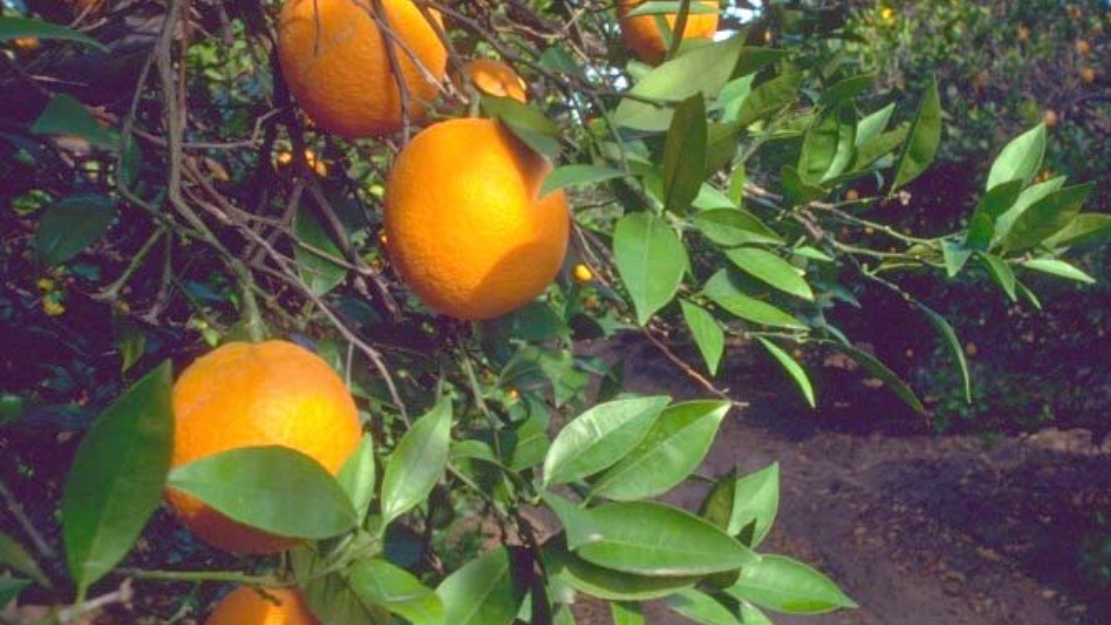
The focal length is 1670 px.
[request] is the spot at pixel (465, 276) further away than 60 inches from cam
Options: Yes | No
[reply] No
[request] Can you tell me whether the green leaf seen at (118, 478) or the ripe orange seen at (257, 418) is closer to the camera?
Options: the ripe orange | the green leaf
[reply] the green leaf
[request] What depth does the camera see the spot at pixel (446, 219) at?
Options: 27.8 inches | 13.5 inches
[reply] 27.8 inches
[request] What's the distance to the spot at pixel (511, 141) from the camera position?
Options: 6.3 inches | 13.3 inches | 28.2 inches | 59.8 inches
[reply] 28.2 inches
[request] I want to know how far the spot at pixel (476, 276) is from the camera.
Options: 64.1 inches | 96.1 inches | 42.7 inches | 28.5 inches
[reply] 28.5 inches
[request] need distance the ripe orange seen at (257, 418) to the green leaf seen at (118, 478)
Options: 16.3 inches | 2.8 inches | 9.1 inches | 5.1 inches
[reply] 5.1 inches
